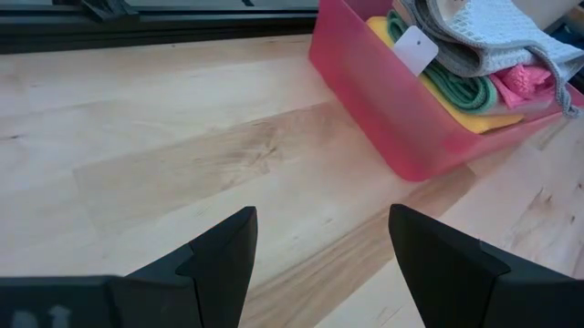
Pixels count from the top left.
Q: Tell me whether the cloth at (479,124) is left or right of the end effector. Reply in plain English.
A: Right, judging by the image.
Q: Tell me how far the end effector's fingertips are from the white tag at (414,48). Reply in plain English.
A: approx 17.7 cm
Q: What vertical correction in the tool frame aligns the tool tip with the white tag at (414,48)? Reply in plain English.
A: It's 6.4 cm up in the gripper's frame.
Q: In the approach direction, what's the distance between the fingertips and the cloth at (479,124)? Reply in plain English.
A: 13.7 cm from the fingertips.
